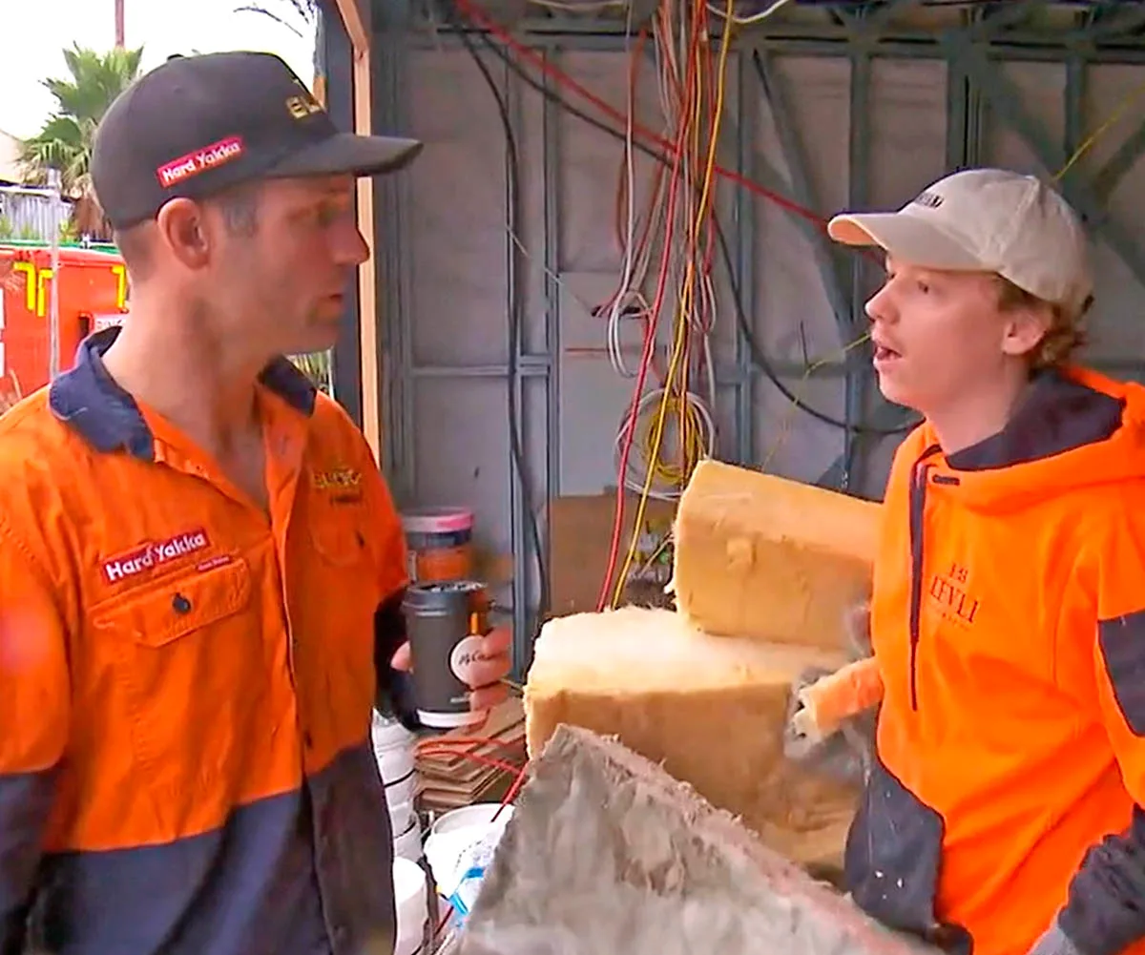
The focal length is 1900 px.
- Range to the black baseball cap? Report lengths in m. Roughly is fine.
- 1.6 meters
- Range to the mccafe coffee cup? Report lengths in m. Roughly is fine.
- 1.7 meters
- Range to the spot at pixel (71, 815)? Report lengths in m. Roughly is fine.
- 1.5 meters
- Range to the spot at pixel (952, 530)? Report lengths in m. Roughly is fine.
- 1.7 meters
